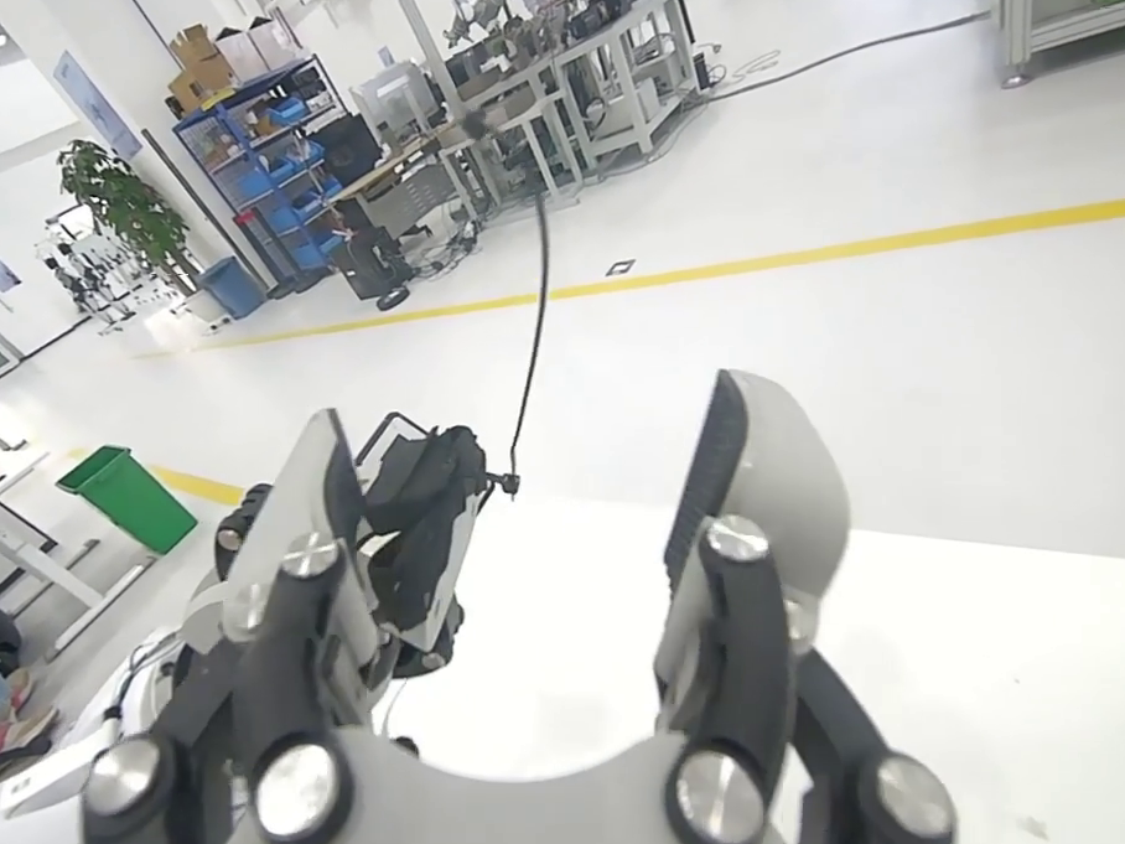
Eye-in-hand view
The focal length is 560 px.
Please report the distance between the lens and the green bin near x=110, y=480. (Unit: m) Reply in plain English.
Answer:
The green bin near x=110, y=480 is at a depth of 2.330 m.
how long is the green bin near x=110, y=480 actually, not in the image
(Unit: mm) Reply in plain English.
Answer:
The estimate for the length of the green bin near x=110, y=480 is 524 mm.
